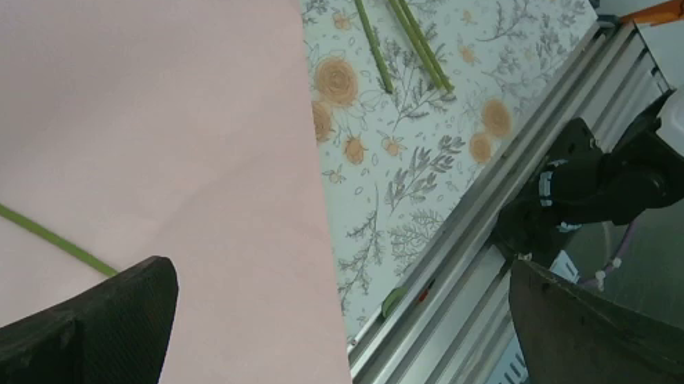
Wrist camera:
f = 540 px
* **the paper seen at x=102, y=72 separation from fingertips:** 9.7 in
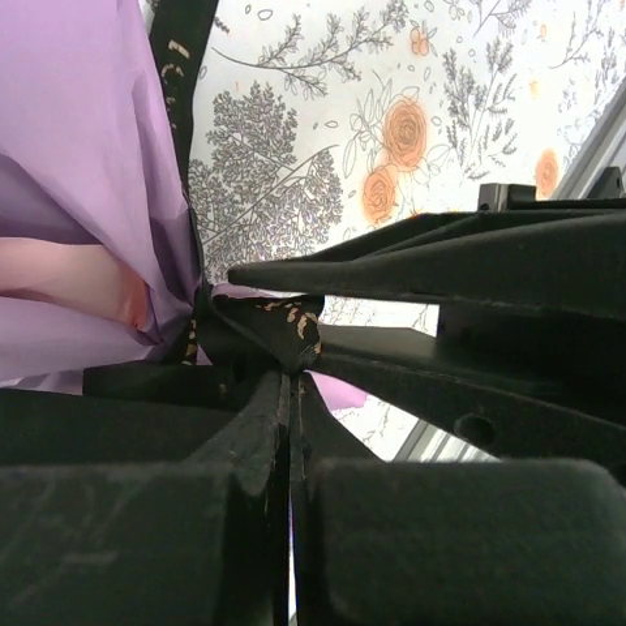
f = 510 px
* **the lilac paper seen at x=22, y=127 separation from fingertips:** 3.7 in
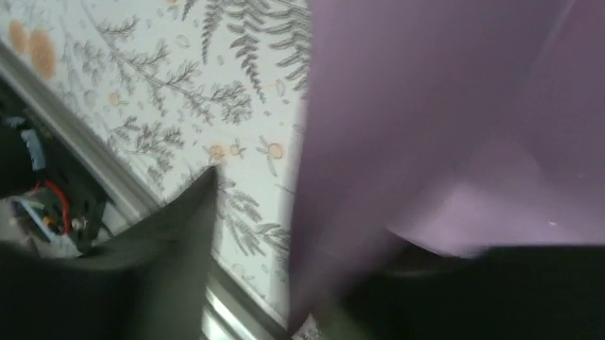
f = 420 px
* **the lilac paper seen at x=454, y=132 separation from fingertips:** 3.0 in
